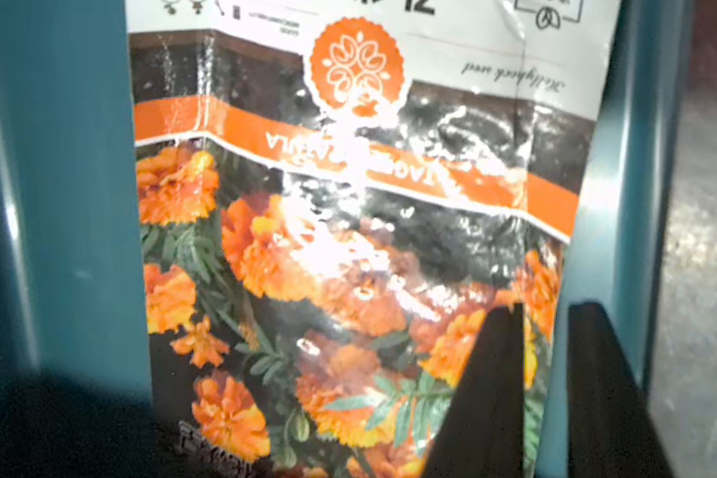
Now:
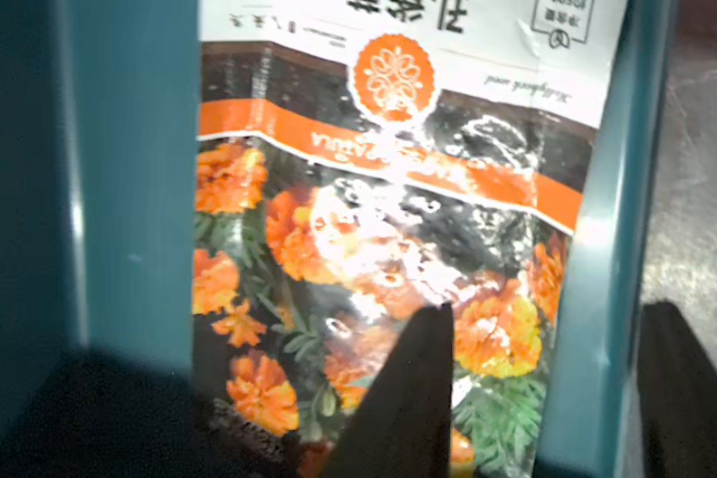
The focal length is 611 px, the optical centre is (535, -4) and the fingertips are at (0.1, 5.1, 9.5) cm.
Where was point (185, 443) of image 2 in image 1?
[151, 469]
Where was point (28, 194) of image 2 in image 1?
out of view
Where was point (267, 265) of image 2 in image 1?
[226, 280]
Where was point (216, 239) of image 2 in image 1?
[168, 252]
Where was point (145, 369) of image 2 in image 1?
[102, 393]
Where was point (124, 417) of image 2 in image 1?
[84, 444]
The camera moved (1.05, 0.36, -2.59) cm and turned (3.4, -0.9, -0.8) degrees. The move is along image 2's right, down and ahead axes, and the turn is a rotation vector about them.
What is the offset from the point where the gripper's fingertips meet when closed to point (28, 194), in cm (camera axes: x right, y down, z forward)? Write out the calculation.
In image 1: out of view, so can't triangulate
Estimated depth ≈ 18.2 cm
Right of the camera ≈ -15.2 cm
Down from the camera ≈ 5.5 cm
Offset = (right, down, depth) - fingertips = (-15.2, 5.5, 18.2) - (0.1, 5.1, 9.5) = (-15.3, 0.4, 8.7) cm
Would closing now pinch that exact spot? no
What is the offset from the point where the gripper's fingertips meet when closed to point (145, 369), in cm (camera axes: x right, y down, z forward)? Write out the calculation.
In image 1: (102, 393)
Lens distortion: small
With the camera's turn undone = (102, 393) rotated by (-3.4, 0.9, 0.8) degrees = (93, 435)
Disparity in y = 435 - 369 = 66 px
Pixels from centre = 435 - (-4) = 439 px
Depth = (focal length × move down - pixels from centre × move ahead) / disparity = (611 × 0.36 - 439 × (-2.59)) / 66 = (219.96 - (-1137.01)) / 66 = 1356.97 / 66 = 20.6 cm
Right of the camera ≈ -13.2 cm
Down from the camera ≈ 11.8 cm
Offset = (right, down, depth) - fingertips = (-13.2, 11.8, 20.6) - (0.1, 5.1, 9.5) = (-13.3, 6.7, 11.1) cm
Would closing now pinch that exact spot? no
